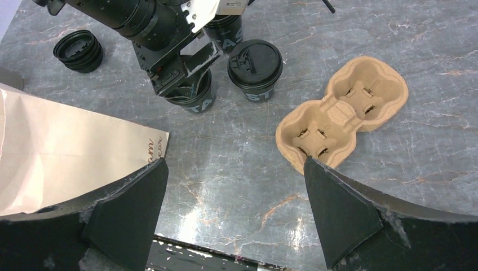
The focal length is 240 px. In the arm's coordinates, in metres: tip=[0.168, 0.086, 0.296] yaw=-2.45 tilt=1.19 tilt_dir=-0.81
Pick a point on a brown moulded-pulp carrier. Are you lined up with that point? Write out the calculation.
Brown moulded-pulp carrier: at (344, 110)
Going straight down, the gripper lands at: (265, 194)
Offset right in the picture ≈ 0.129 m
Offset up in the picture ≈ 0.118 m
Picture right, in the arm's axes = (cos(yaw), sin(yaw)) = (cos(-2.45), sin(-2.45)) = (-0.770, -0.638)
Picture up, in the arm's axes = (-sin(yaw), cos(yaw)) = (0.638, -0.770)
Move = offset right * picture right + offset up * picture up = 0.129 * (-0.770, -0.638) + 0.118 * (0.638, -0.770) = (-0.024, -0.173) m
New position = tip + move = (0.168, 0.086) + (-0.024, -0.173) = (0.144, -0.087) m
Length of the move = sqrt((-0.024)^2 + (-0.173)^2) = 0.175 m
Lined up (within 0.02 m)? 0.175 >= 0.02, so no
